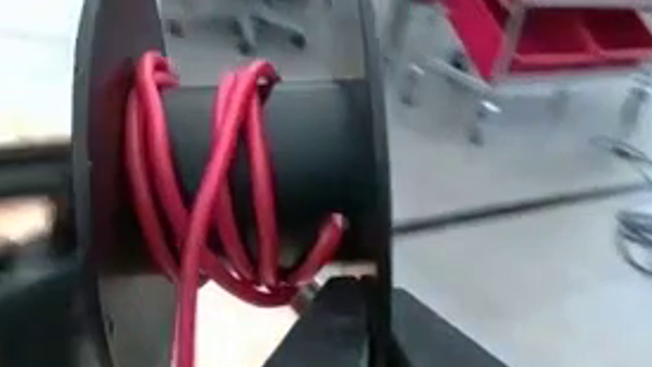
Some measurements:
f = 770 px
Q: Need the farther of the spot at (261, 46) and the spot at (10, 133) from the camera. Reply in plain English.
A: The spot at (261, 46) lies farther out.
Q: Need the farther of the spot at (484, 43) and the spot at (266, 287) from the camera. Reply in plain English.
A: The spot at (484, 43) lies farther out.
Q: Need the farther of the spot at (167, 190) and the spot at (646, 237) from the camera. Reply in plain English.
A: The spot at (646, 237) lies farther out.
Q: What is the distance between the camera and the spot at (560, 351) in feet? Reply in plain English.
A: Somewhere near 6.4 ft.
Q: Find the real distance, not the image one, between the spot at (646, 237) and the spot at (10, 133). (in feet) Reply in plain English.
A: I'd say 7.8 ft.
